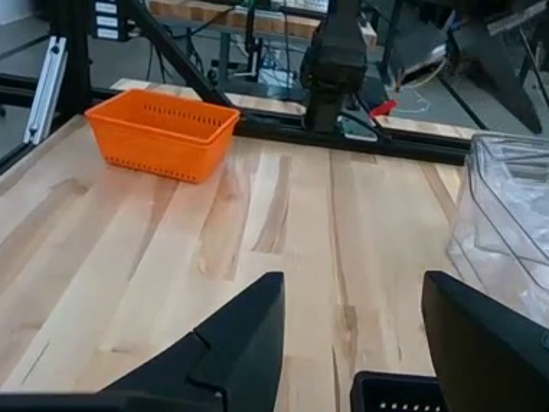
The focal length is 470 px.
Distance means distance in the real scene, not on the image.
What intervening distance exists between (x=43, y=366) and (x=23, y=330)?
42 mm

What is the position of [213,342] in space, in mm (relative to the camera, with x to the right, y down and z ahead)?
(-9, 21, 71)

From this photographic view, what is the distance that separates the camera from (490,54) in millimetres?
301

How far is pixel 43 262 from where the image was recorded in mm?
433

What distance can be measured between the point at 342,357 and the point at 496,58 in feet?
0.810

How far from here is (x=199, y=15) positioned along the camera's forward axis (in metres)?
1.842

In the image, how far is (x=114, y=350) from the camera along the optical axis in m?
0.355

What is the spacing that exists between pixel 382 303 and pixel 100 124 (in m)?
0.380

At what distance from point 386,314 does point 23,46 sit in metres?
3.723

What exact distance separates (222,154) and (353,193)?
179 millimetres

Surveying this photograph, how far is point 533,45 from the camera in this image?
316 millimetres

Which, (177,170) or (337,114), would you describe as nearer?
(177,170)

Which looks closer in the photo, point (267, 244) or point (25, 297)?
point (25, 297)

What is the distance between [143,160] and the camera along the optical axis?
0.582 metres

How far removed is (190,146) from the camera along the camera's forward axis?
55.2cm

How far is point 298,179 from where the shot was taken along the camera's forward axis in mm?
621

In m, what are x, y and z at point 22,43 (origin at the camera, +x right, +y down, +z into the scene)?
(-1.734, -1.122, 3.451)

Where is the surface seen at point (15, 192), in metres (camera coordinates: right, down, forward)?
(-0.275, -0.014, 0.529)

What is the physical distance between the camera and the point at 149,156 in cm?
57.5

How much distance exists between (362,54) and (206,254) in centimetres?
36.2

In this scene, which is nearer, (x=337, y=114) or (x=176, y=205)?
(x=176, y=205)

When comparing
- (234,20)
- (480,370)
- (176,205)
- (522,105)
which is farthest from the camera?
(234,20)

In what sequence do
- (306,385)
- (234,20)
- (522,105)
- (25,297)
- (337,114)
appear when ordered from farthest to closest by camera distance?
(234,20) > (337,114) > (25,297) > (306,385) > (522,105)
